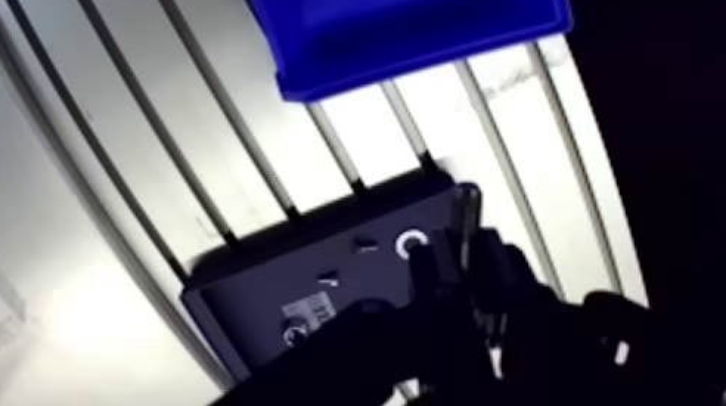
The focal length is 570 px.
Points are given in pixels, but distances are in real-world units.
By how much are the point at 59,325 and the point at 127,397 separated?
0.089 m

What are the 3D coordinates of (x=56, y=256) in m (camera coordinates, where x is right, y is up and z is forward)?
(-0.236, -0.042, 0.391)

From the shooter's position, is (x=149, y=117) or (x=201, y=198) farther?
(x=201, y=198)

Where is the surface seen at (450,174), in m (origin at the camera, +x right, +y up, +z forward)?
(0.061, 0.019, 0.390)

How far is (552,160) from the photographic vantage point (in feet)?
1.288

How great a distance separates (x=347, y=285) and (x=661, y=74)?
128.7 centimetres

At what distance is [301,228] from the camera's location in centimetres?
39.9

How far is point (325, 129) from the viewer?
1.251 ft

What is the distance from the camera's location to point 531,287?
13.8 cm

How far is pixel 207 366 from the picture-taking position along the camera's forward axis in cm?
43.7

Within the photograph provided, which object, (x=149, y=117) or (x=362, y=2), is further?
(x=149, y=117)

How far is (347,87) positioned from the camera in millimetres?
296

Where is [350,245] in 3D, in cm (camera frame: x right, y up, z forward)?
(-0.9, -3.0, 40.2)

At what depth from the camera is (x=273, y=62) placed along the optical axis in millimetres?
357

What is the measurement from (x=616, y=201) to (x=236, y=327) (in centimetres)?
30.8

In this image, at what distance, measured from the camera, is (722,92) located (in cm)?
136.1

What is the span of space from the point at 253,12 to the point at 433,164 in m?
0.161

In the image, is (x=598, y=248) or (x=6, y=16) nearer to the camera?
(x=6, y=16)

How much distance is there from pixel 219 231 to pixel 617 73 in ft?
4.075

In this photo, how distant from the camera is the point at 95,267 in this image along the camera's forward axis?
15.59 inches

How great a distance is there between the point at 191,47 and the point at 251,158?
0.283ft
